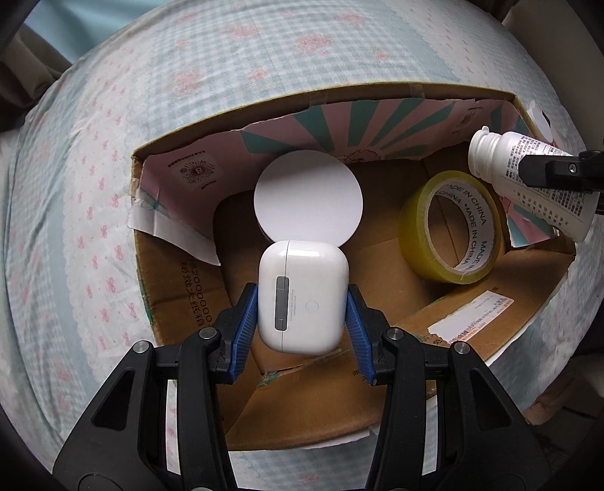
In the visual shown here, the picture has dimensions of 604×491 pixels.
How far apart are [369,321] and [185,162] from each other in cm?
13.9

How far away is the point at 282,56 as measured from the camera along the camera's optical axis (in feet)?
0.744

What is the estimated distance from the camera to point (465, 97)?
0.127m

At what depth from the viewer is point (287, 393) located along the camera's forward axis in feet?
0.430

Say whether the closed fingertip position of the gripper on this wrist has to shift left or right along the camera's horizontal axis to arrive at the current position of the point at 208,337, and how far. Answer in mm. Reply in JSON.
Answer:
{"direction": "left", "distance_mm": 33}

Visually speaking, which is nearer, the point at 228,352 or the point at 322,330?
the point at 228,352

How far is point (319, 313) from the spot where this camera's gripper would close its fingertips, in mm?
24

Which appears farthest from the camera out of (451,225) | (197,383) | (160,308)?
(451,225)

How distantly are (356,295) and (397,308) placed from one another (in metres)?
0.104

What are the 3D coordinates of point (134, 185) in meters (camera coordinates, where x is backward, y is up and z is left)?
(-0.104, 0.029, 0.094)

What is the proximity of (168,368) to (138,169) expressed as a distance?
0.109 metres

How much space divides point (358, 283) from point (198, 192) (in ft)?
0.486

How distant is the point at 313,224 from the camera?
14.6cm

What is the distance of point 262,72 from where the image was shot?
0.220 meters

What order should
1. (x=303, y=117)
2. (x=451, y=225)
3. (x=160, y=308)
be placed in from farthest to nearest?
(x=451, y=225), (x=303, y=117), (x=160, y=308)

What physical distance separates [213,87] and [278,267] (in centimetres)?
22.9

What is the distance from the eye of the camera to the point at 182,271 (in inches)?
5.17

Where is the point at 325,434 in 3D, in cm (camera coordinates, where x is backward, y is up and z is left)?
(-7.9, -9.2, -1.1)

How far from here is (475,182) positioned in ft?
0.547

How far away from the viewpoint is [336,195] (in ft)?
0.493

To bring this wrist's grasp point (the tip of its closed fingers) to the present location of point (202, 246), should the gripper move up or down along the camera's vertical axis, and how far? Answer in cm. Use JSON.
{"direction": "up", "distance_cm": 2.8}

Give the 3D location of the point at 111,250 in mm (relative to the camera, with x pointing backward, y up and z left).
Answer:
(-185, -15, 202)

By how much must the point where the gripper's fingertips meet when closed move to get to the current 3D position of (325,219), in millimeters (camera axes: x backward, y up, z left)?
(-17, 45, -16)

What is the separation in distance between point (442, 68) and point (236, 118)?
1.207 feet

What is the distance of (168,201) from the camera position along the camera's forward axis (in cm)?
13.3

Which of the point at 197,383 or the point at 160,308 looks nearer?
the point at 197,383

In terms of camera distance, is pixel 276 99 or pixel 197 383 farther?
pixel 276 99
